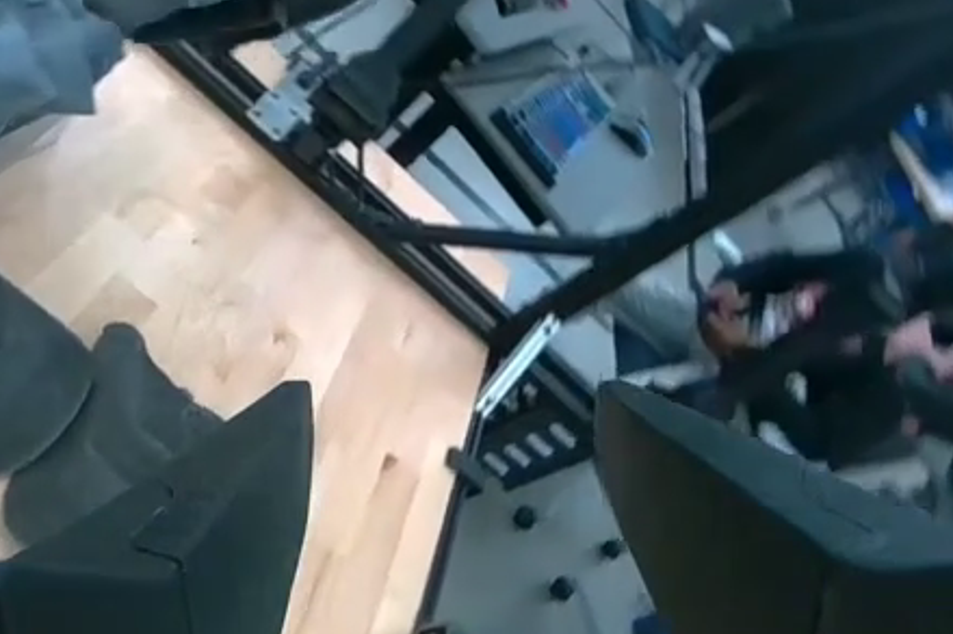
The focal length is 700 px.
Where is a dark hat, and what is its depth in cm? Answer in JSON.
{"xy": [144, 423], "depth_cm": 53.7}
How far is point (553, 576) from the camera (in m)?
2.03
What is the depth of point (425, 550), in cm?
72.6
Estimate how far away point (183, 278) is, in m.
0.70
